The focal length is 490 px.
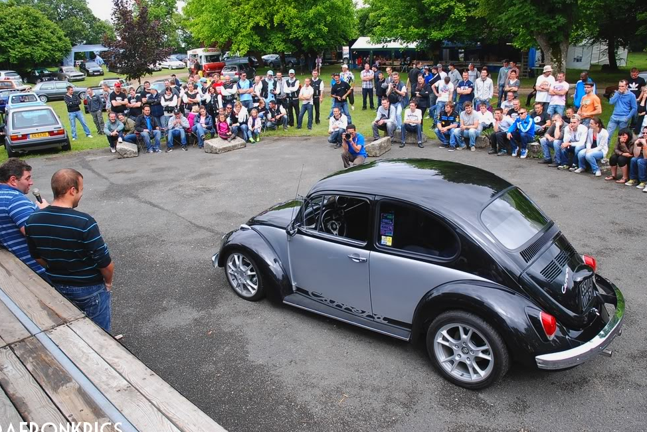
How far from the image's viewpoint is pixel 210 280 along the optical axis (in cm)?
695

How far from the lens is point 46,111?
1648 cm

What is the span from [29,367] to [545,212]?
7.96 m

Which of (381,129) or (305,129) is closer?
(381,129)

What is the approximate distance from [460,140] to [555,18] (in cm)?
713

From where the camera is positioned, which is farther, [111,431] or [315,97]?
[315,97]

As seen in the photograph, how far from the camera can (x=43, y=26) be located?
5307cm

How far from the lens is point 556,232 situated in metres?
4.90

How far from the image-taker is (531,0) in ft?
55.4

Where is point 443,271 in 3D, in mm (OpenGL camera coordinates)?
(1110, -510, -4507)

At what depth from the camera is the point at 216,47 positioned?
2131 inches

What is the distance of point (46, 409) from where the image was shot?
288 centimetres

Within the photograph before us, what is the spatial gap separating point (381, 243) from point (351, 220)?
0.52 metres

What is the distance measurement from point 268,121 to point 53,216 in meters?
13.7

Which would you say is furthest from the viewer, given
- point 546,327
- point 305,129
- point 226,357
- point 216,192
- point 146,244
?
point 305,129

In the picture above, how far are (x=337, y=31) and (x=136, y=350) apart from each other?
124 feet

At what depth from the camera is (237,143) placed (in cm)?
1538

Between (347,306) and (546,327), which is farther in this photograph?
(347,306)

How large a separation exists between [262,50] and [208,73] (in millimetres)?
5170

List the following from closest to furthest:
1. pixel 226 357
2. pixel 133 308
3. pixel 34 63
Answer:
1. pixel 226 357
2. pixel 133 308
3. pixel 34 63

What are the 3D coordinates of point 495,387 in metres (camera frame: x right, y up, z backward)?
(1.59, -1.59, -4.49)

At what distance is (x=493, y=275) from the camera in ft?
14.1

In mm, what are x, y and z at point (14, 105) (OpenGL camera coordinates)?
(-10958, 3909, -17383)
